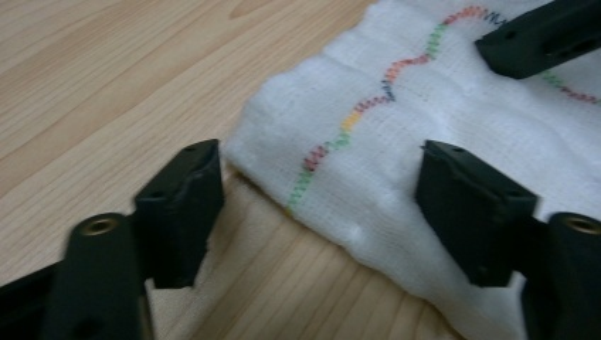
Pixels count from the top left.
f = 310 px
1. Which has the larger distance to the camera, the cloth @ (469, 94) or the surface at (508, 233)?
The cloth @ (469, 94).
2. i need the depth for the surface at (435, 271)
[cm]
Approximately 8.5 cm.
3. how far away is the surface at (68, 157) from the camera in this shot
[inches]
Approximately 4.2 in.
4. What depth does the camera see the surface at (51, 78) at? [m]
Approximately 0.119 m.
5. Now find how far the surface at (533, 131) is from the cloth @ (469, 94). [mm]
Approximately 24 mm.
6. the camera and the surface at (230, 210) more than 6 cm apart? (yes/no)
Yes.
